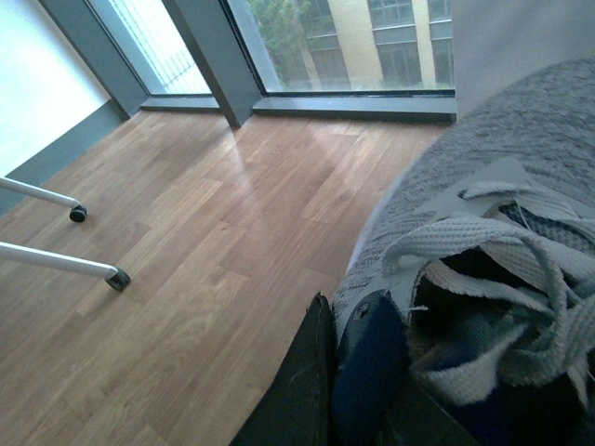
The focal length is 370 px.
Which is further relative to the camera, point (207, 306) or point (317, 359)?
point (207, 306)

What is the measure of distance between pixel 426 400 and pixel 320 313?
30 millimetres

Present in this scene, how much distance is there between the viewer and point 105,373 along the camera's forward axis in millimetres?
805

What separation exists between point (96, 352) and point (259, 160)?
71.9 centimetres

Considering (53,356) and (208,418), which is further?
(53,356)

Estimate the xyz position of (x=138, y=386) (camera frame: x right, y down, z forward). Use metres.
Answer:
(-0.324, 0.322, 0.750)

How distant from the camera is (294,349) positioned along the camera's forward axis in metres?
0.076

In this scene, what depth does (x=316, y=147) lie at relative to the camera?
1.154m

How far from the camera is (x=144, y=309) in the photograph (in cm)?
90.0

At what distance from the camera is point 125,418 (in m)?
0.707

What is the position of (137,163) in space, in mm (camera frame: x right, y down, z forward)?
(-679, -273, 1568)

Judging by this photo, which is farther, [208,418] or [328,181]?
[328,181]

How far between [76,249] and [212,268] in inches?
24.07

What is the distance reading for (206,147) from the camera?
4.737 ft

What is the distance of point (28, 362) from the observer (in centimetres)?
91.8

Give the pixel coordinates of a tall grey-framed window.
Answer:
(353,47)

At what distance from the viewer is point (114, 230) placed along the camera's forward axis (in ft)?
4.016

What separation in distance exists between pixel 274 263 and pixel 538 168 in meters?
0.752
